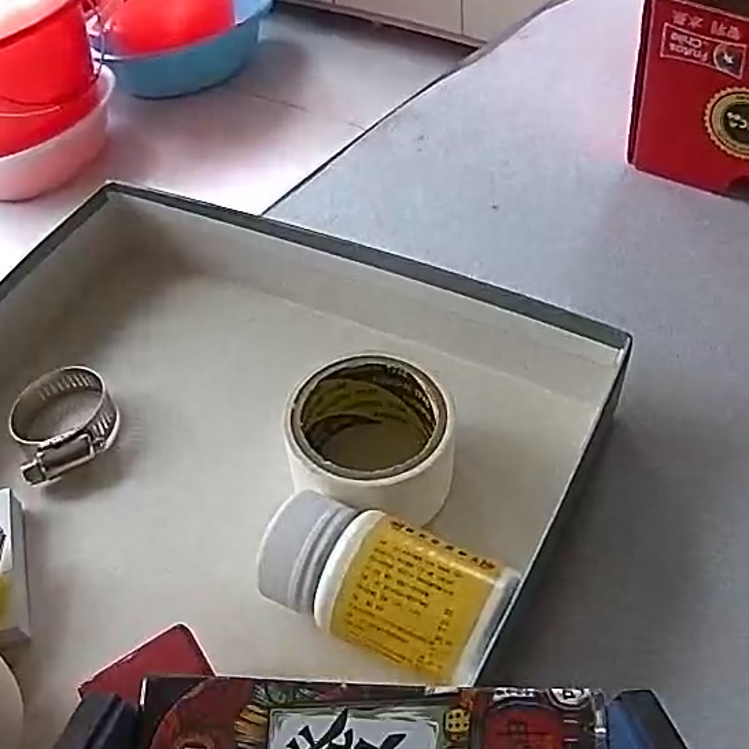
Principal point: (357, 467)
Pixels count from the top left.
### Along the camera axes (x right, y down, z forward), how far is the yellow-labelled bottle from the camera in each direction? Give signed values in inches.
(0.0, 0.9, 7.8)

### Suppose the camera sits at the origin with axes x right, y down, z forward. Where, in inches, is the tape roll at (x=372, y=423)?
(0.0, -0.8, 10.2)

